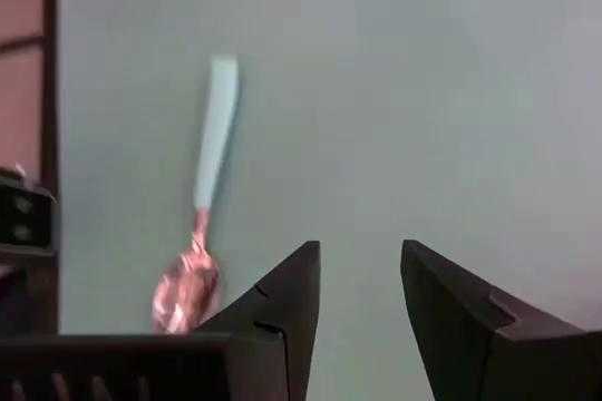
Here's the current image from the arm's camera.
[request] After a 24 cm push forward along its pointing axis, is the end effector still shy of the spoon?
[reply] No.
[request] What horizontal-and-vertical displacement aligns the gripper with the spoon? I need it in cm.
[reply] 10.5 cm to the left, 7.7 cm down.
